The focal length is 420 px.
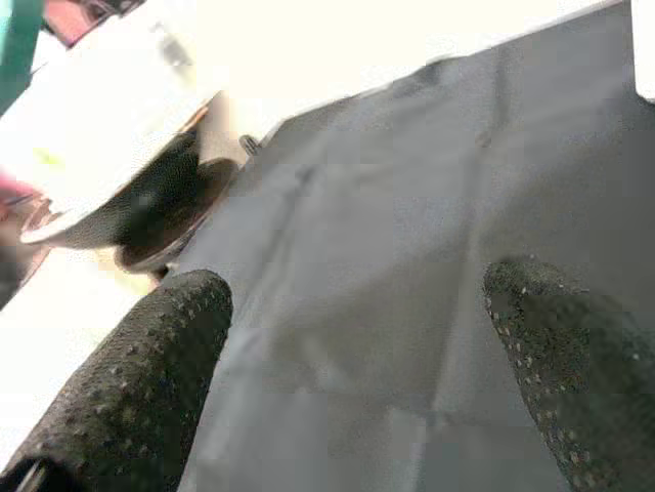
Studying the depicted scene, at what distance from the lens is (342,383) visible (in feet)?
0.82

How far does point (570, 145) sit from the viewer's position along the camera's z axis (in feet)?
0.85

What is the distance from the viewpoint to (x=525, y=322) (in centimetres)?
8.2

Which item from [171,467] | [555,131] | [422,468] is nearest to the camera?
[171,467]

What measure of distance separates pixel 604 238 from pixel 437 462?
140mm

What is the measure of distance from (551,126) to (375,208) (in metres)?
0.13

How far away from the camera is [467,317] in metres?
0.23

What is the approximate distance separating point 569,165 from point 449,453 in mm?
176

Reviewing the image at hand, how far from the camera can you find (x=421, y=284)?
0.26 m

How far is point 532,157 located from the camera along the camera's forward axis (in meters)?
0.27

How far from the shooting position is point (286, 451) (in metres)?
0.24

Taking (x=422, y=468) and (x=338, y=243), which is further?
(x=338, y=243)

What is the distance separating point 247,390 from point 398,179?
7.66 inches

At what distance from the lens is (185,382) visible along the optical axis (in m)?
0.07

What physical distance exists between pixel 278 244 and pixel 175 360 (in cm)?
30.3

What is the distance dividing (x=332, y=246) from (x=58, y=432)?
0.912 ft

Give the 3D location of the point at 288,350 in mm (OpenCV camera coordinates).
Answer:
(-30, 72, 286)

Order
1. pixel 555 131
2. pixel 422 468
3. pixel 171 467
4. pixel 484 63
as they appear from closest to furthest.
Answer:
pixel 171 467 < pixel 422 468 < pixel 555 131 < pixel 484 63

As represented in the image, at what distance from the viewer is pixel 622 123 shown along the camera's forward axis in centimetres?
24.6

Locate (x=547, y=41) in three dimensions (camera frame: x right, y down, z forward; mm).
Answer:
(173, -164, 338)

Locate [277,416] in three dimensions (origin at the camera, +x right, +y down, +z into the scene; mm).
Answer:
(-34, 107, 260)

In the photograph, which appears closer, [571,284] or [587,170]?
[571,284]

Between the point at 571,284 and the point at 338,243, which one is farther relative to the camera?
the point at 338,243
